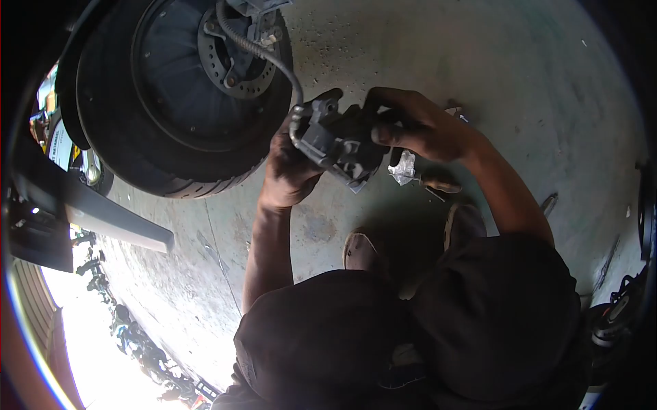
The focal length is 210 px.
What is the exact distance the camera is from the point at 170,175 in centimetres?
18.9

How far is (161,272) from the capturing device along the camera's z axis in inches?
37.43

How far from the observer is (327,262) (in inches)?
22.06

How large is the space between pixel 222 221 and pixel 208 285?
1.227ft

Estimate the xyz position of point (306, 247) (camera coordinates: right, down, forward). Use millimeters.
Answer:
(-69, 97, 571)

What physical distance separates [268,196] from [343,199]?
27.2 centimetres

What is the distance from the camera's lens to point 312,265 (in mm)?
580

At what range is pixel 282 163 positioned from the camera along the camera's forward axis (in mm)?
230

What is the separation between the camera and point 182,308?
3.234 ft

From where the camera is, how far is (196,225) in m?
0.699

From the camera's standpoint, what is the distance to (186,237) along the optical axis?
74.8 cm

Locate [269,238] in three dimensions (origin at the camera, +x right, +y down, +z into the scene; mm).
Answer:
(-85, 36, 280)

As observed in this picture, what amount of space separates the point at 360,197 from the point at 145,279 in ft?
5.933

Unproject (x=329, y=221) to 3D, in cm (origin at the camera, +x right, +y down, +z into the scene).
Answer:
(-0.6, 2.5, 52.6)

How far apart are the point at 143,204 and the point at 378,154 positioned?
1.260 metres

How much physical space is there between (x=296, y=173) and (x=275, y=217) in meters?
0.080

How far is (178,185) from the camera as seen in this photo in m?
0.204
